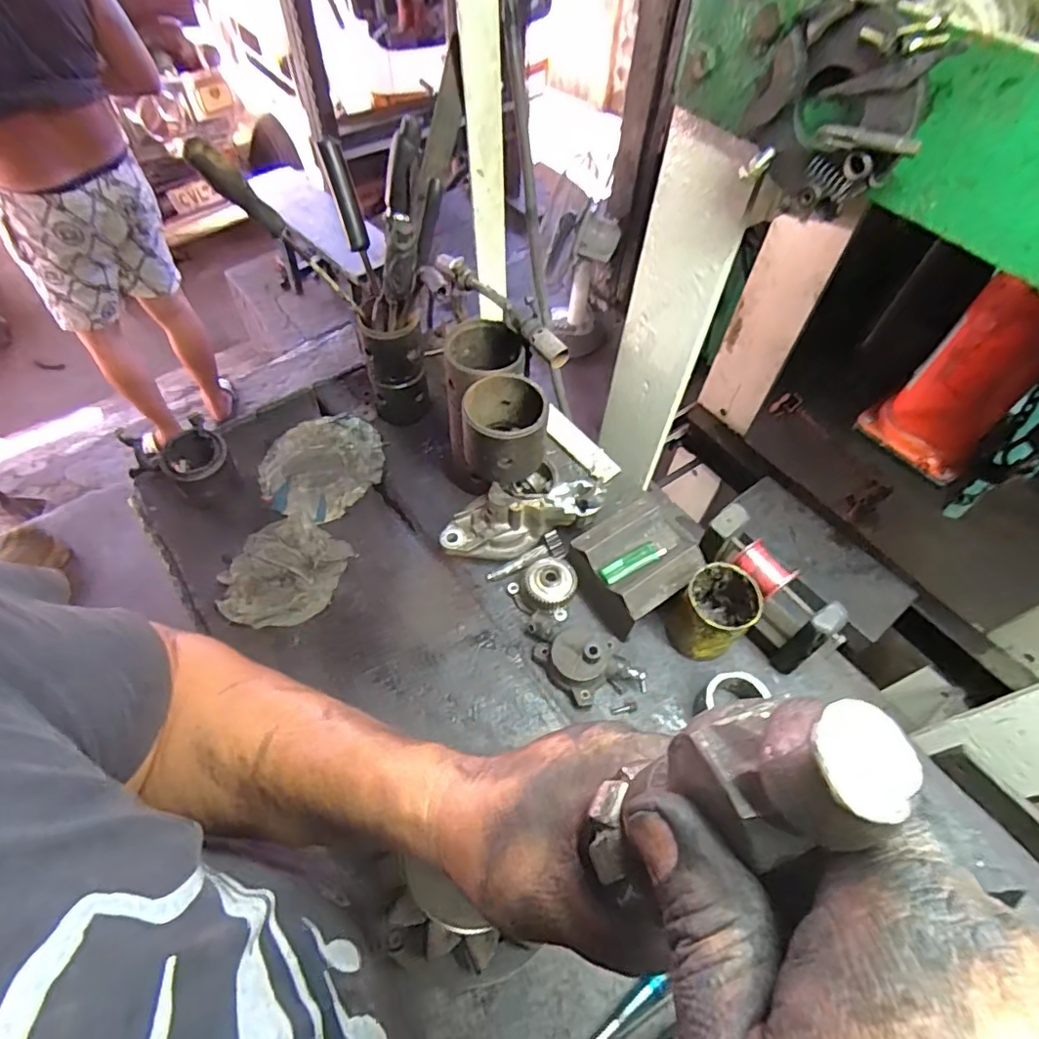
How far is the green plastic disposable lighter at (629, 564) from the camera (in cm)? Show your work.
Endpoints: (602, 581), (664, 546)
Actual span ≈ 8.2 cm
Span in pixels = √((664 − 602)² + (581 − 546)²) = 71 px
Focal length ≈ 570 px
Depth = focal length × actual span ÷ span in pixels = 570 × 8.2 ÷ 71 = 65.8 cm
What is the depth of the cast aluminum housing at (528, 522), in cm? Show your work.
Endpoints: (449, 555), (589, 480)
Actual span ≈ 20.1 cm
Span in pixels = √((589 − 449)² + (555 − 480)²) = 159 px
Depth = focal length × actual span ÷ span in pixels = 570 × 20.1 ÷ 159 = 72.1 cm
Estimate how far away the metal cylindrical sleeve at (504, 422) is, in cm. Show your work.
Endpoints: (504, 373), (504, 485)
Actual span ≈ 12.2 cm
Span in pixels = 485 − 373 = 112 px
Depth = focal length × actual span ÷ span in pixels = 570 × 12.2 ÷ 112 = 62.1 cm
